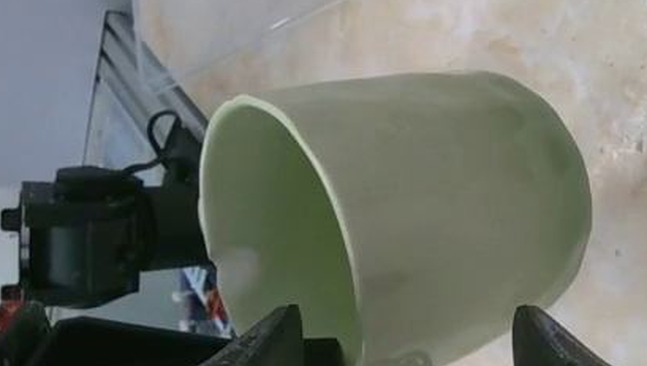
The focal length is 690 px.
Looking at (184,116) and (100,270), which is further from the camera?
(184,116)

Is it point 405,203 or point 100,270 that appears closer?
point 405,203

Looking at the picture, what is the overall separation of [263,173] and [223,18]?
0.36 metres

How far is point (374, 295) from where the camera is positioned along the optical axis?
0.501ft

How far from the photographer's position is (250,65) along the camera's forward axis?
20.34 inches

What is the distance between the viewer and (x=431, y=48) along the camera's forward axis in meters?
0.36

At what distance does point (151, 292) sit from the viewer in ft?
2.20

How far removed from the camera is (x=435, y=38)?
1.178 ft

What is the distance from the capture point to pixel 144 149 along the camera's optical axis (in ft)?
2.22

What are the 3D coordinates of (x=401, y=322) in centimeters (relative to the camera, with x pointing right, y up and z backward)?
(1.8, -3.3, -15.8)

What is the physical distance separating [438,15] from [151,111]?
0.38m

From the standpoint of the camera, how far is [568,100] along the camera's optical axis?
29.1 cm

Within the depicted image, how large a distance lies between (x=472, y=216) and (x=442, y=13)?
0.695ft

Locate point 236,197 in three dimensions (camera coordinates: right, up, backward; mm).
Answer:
(-25, -5, -208)

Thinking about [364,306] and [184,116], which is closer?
[364,306]

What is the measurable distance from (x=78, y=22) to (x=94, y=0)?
0.03 metres

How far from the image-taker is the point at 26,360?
188 millimetres

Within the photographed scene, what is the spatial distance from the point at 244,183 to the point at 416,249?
0.07 meters

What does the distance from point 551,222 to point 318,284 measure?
77 millimetres

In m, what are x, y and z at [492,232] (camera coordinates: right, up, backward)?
(0.043, -0.013, -0.170)

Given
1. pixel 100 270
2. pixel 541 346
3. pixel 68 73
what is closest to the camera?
pixel 541 346

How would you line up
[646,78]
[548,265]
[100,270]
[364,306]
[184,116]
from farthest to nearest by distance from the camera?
1. [184,116]
2. [100,270]
3. [646,78]
4. [548,265]
5. [364,306]

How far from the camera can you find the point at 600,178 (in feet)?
0.92
